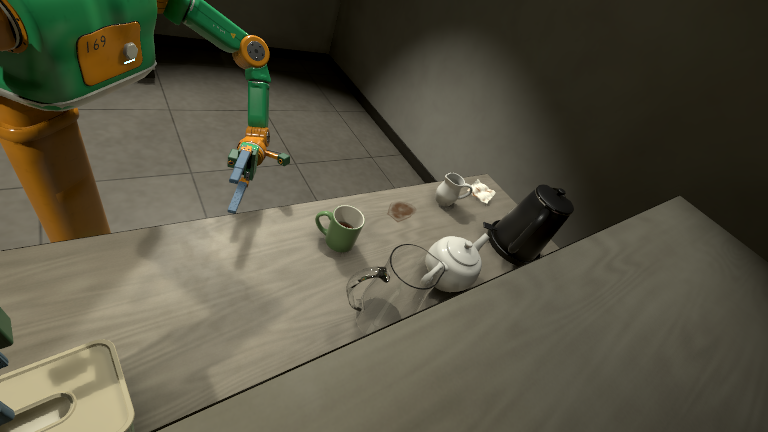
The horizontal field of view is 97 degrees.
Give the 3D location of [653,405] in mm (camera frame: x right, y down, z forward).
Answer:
(312, 220, 396)

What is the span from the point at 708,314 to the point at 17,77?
117.3 centimetres

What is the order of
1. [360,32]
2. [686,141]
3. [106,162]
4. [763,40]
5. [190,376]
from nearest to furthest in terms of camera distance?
1. [190,376]
2. [763,40]
3. [686,141]
4. [106,162]
5. [360,32]

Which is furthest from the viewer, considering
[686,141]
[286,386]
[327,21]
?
[327,21]

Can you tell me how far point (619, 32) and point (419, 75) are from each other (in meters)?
1.251

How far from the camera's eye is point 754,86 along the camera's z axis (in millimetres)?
1175

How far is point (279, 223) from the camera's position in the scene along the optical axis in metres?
0.858

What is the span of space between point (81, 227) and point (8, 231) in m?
0.750

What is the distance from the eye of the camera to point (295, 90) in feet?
9.320

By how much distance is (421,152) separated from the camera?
254.9 centimetres

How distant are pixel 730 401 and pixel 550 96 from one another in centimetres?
158.7

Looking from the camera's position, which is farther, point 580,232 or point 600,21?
point 580,232

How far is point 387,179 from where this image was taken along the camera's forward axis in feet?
7.978

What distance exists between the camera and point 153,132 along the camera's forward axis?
1.973 meters

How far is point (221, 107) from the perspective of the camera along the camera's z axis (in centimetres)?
234.7

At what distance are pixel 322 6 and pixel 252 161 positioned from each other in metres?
2.793

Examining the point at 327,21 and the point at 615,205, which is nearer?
the point at 615,205

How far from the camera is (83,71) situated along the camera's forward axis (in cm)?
56.9

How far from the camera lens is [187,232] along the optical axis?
754 millimetres

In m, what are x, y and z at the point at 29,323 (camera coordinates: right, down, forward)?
(-0.569, 0.173, 0.548)

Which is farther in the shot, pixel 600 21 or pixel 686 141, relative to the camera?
pixel 600 21

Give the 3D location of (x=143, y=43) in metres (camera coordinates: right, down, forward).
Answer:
(-0.469, -0.336, 0.666)
